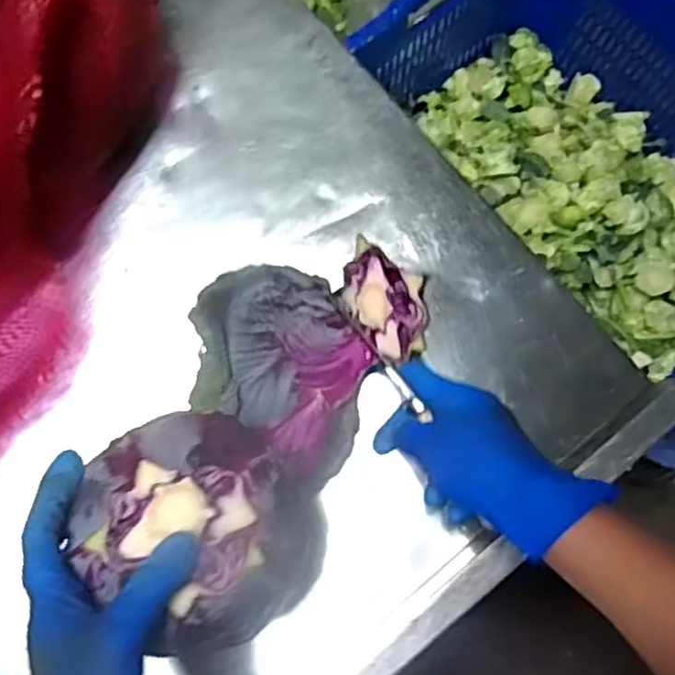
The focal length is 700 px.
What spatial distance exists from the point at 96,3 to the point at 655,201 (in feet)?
2.632

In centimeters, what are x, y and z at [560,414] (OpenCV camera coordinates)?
(16.4, 5.6, 52.4)

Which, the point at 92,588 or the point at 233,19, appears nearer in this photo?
the point at 92,588

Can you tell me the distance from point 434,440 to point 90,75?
1.097 feet

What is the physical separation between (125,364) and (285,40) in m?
0.298

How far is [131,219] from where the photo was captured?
0.552m

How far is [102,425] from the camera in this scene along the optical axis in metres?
0.558

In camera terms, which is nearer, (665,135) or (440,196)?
(440,196)

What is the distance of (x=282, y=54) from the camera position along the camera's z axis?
57.5 cm

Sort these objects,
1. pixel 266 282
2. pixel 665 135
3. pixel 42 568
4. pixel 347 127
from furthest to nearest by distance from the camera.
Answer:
pixel 665 135 > pixel 347 127 > pixel 266 282 > pixel 42 568

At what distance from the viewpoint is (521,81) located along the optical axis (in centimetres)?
101.5

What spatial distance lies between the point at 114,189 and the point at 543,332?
35.5 centimetres

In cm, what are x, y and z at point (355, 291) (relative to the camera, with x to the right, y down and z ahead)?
(1.3, -3.3, 49.8)

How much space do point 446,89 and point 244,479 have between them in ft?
2.685

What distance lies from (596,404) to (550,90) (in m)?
0.689

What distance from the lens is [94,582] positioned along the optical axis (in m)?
0.375

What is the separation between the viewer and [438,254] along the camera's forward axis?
544mm

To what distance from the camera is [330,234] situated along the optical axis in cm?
55.2

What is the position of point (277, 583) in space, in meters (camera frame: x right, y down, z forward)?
(-0.033, 0.137, 0.395)

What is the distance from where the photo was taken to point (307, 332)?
1.673 feet

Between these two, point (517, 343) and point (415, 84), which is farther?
point (415, 84)

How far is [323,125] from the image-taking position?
56.0 centimetres

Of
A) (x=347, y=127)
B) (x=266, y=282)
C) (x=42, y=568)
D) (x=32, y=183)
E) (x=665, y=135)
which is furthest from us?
(x=665, y=135)
